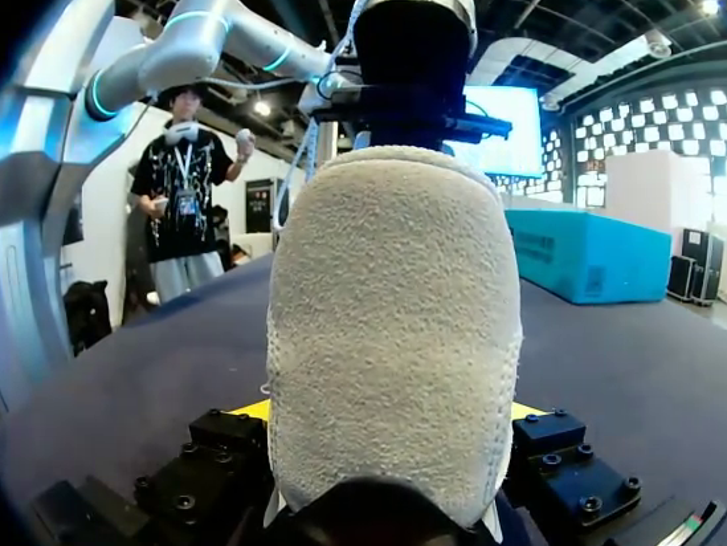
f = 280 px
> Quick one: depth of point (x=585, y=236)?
Around 30.6 cm.
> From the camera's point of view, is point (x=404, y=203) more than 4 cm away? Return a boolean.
true
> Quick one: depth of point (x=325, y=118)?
Looks like 17.8 cm.
